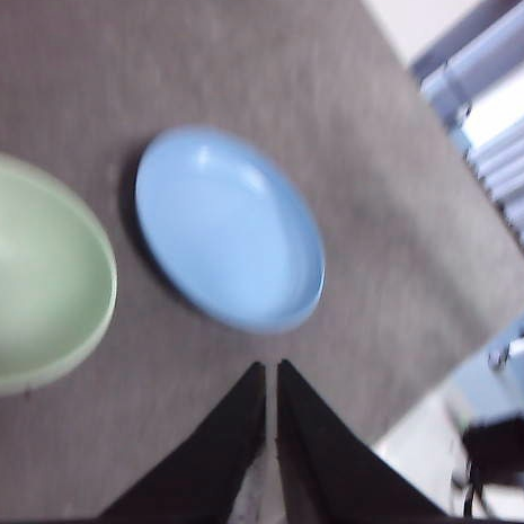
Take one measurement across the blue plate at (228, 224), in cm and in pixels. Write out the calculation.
Real size ≈ 20.0 cm
Opposite edges: (151, 141), (305, 319)
Apparent size = √((305 − 151)² + (319 − 141)²) = 235 px
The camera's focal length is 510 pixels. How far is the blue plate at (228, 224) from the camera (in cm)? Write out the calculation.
Depth = focal length × real size ÷ apparent size = 510 × 20.0 ÷ 235 = 43.4 cm
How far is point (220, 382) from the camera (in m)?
0.39
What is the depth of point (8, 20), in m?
0.42
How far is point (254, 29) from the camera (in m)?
0.69
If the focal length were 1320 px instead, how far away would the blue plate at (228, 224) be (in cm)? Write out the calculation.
Depth = focal length × real size ÷ apparent size = 1320 × 20.0 ÷ 235 = 112.3 cm
